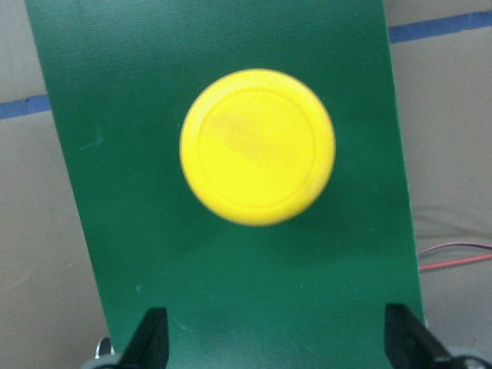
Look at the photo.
**How far do the arm's fingertips sit from the belt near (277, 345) in m?**
Looks like 0.024 meters.

